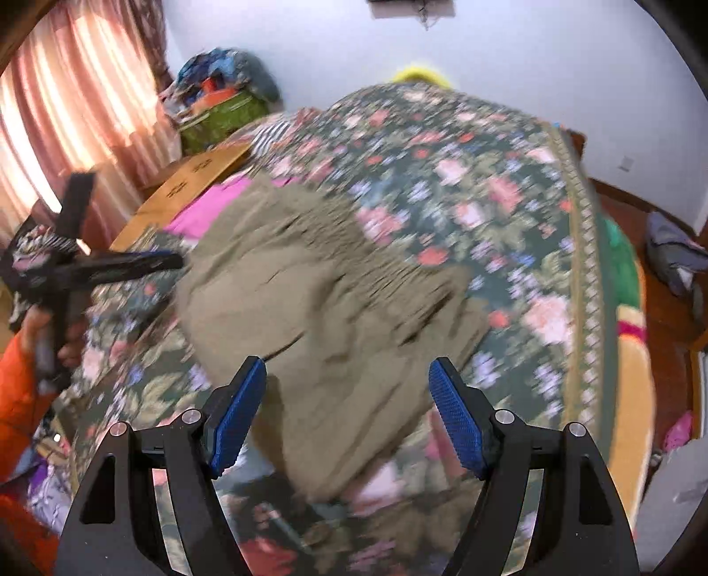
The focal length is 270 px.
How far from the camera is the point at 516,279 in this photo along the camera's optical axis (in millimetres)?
229

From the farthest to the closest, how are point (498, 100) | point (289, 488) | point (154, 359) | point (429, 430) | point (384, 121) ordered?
point (498, 100) → point (384, 121) → point (154, 359) → point (429, 430) → point (289, 488)

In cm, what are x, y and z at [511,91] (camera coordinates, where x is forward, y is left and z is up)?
(88.8, -82.6, 101.0)

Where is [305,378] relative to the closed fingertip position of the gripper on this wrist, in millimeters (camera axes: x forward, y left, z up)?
(15, 23, -9)

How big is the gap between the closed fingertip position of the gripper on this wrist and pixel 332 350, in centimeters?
3.0

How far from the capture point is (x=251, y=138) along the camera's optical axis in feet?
2.94

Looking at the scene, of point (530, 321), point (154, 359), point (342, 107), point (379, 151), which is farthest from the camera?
point (342, 107)

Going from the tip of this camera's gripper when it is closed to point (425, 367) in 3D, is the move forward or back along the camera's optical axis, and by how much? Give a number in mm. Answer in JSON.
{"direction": "forward", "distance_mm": 34}

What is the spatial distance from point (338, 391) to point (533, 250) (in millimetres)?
248

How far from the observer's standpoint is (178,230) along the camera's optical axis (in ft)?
1.35

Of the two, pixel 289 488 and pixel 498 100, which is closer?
pixel 289 488

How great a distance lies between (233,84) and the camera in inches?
46.63

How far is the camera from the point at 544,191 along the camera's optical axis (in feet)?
0.86

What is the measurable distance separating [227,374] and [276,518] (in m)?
0.09

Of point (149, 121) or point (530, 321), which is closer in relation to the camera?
point (530, 321)

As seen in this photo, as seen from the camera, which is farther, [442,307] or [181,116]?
[181,116]

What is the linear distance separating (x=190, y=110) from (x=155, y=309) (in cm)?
165.0

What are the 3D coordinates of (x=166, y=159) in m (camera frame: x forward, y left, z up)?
(1.346, 1.175, 0.881)

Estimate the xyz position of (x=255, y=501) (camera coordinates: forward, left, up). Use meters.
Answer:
(0.107, 0.047, -0.108)

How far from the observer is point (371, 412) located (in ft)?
0.45

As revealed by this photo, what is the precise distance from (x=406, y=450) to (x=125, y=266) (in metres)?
0.25

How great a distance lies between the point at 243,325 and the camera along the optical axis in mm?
167

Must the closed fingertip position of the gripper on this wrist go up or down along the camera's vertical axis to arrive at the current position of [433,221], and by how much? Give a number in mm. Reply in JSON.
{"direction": "up", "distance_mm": 114}

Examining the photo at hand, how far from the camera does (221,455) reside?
62 millimetres

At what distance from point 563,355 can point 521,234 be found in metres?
0.14

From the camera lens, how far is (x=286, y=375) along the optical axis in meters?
0.14

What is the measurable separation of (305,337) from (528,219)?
0.900ft
